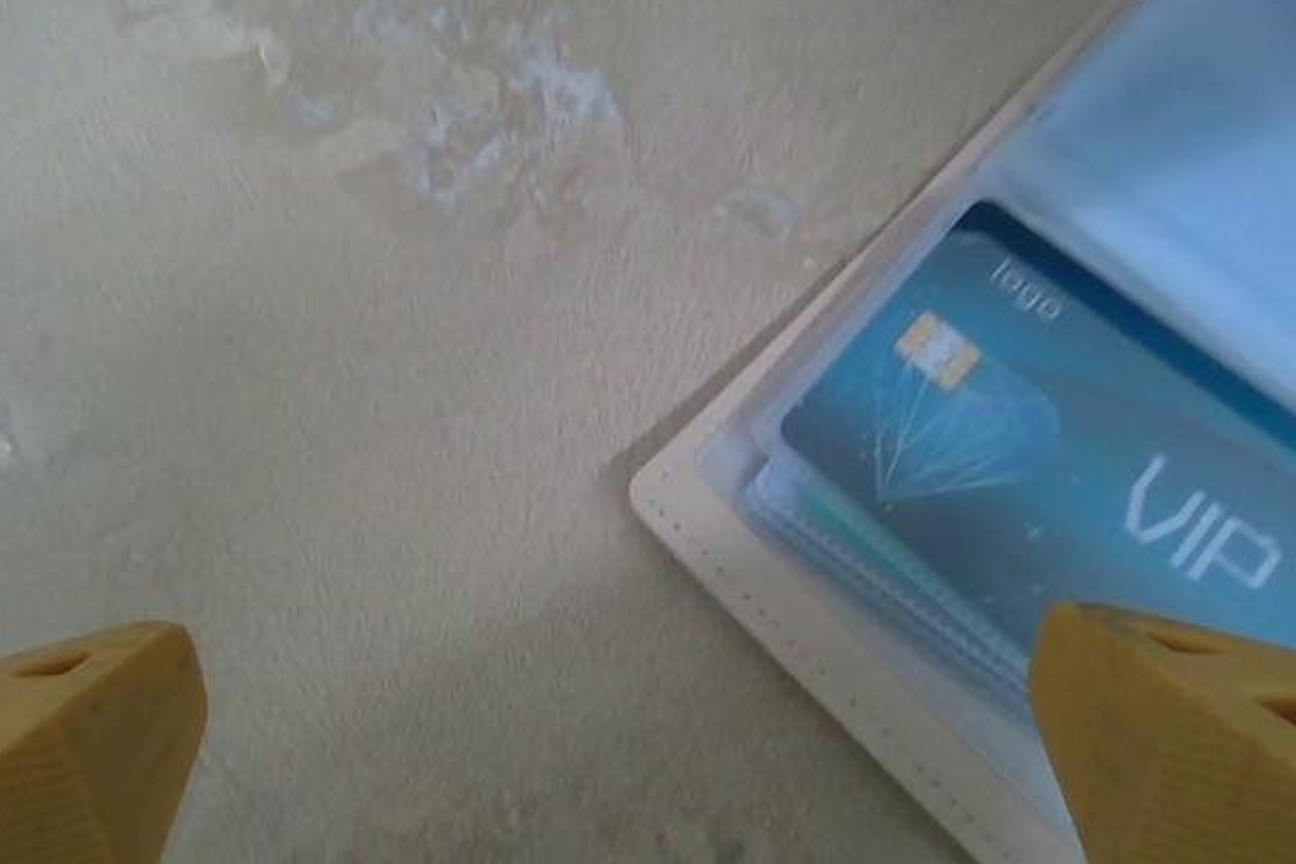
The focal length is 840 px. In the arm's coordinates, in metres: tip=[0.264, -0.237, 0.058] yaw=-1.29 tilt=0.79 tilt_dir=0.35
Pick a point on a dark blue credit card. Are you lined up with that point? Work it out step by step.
Dark blue credit card: pixel (1017, 433)
Going straight down, the gripper lands at: (624, 643)
Error right in the image ≈ 0.060 m
Error up in the image ≈ 0.030 m
Image right, in the arm's axes = (cos(yaw), sin(yaw)) = (cos(-1.29), sin(-1.29)) = (0.277, -0.961)
Image up, in the arm's axes = (-sin(yaw), cos(yaw)) = (0.961, 0.277)
Move = error right × image right + error up × image up = 0.060 × (0.277, -0.961) + 0.030 × (0.961, 0.277) = (0.045, -0.049) m
New position = tip + move = (0.264, -0.237) + (0.045, -0.049) = (0.309, -0.286) m
Length of the move = √(0.045² + (-0.049)²) = 0.067 m
Lined up (within 0.02 m)? 0.067 ≥ 0.02, so no
